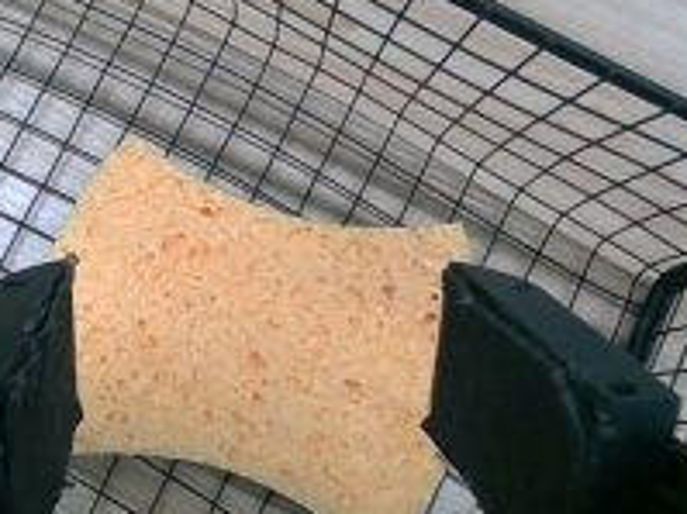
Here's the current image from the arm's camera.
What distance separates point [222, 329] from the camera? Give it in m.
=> Roughly 0.17 metres.
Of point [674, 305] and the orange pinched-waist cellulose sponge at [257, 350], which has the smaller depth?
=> The orange pinched-waist cellulose sponge at [257, 350].
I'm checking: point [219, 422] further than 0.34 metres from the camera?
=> No.
